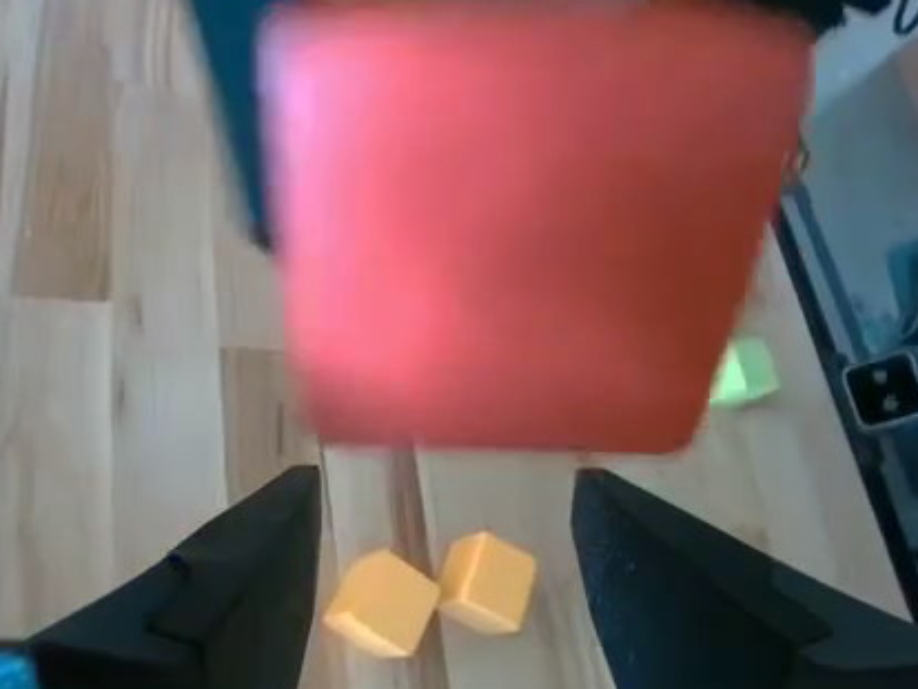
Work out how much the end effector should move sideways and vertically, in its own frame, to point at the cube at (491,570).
To center the cube at (491,570) on the tool axis, the gripper moves 29 mm right and 120 mm down.
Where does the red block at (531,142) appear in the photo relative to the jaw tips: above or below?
In the photo, the red block at (531,142) is above the jaw tips.
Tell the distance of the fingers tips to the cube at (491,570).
The fingertips are 198 mm from the cube at (491,570).
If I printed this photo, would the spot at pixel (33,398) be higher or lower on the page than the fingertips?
In the photo, the spot at pixel (33,398) appears higher than the fingertips.
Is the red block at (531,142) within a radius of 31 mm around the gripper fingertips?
no
